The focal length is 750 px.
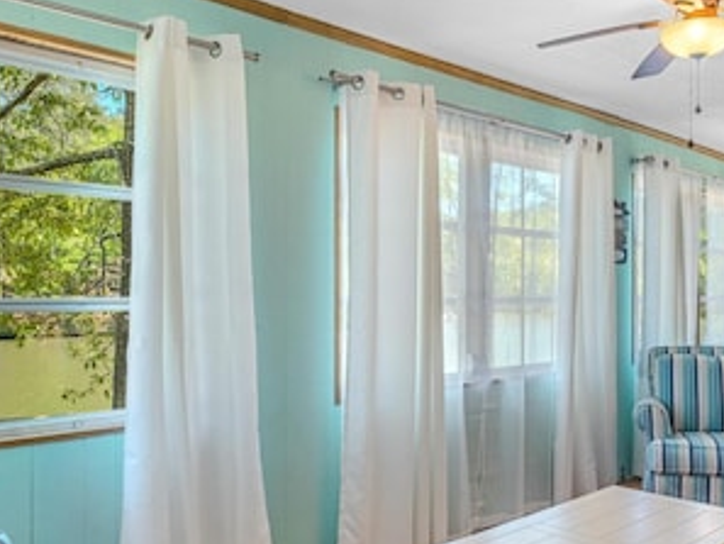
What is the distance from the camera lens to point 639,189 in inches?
177

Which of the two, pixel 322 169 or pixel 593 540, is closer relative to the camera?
pixel 593 540

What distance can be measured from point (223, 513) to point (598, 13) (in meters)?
2.28

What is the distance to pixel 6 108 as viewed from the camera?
253cm

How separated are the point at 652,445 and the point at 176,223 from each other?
94.0 inches

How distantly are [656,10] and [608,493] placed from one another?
71.4 inches

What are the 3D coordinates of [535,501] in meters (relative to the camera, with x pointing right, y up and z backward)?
(0.91, -1.21, -3.79)

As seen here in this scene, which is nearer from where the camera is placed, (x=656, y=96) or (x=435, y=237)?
(x=435, y=237)

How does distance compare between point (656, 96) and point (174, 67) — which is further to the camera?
point (656, 96)

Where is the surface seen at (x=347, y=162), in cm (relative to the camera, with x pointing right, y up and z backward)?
(-4, 44, -312)

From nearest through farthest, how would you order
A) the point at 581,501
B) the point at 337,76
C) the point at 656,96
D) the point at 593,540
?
the point at 593,540, the point at 581,501, the point at 337,76, the point at 656,96

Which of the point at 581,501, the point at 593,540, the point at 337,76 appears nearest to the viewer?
the point at 593,540

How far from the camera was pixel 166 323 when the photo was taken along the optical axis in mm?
2510

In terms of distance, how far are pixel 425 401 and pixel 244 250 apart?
40.3 inches

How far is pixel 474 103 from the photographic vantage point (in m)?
3.70

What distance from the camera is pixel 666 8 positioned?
8.83 feet

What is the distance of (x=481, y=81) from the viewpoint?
371cm

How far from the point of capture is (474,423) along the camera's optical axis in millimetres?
3543

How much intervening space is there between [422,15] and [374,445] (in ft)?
5.66

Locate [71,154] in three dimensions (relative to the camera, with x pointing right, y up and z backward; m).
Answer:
(-0.92, 0.37, -2.65)

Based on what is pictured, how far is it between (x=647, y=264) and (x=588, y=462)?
1344mm

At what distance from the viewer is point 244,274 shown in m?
2.72

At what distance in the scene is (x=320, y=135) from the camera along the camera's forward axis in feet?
10.3
